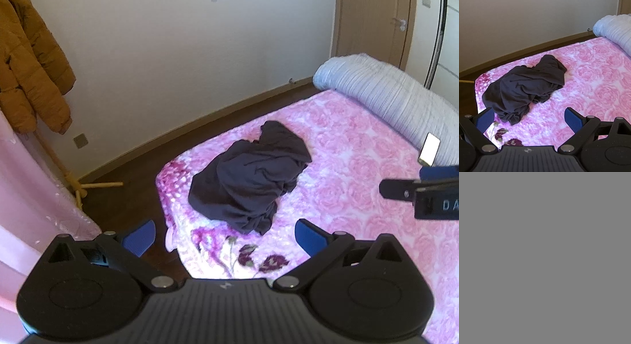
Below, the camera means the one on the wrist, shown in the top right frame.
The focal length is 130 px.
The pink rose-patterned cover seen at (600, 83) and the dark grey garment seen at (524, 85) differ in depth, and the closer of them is the dark grey garment.
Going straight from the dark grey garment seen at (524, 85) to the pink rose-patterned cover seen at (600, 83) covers 367 mm.
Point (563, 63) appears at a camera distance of 685 mm.
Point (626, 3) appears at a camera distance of 1578 mm.
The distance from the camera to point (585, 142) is 68 mm.
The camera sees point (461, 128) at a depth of 73 mm.
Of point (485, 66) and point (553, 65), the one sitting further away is point (485, 66).
